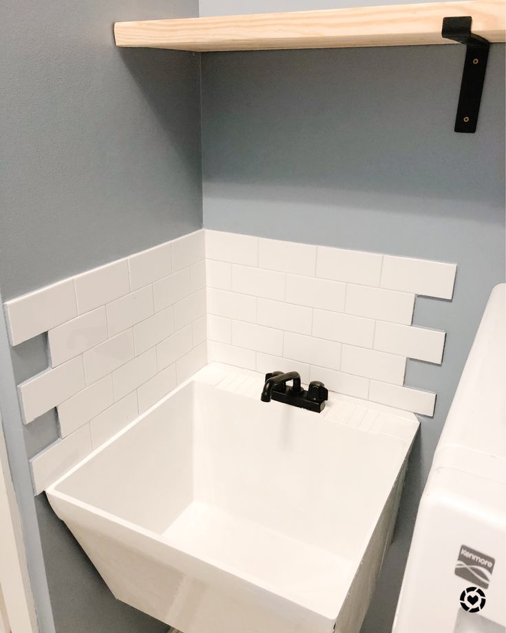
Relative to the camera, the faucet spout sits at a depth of 1.8 m.
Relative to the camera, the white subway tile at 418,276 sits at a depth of 1.7 m.
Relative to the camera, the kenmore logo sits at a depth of 1.0 m.
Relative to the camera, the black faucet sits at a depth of 1.9 m.
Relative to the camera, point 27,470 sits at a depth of 1.6 m.
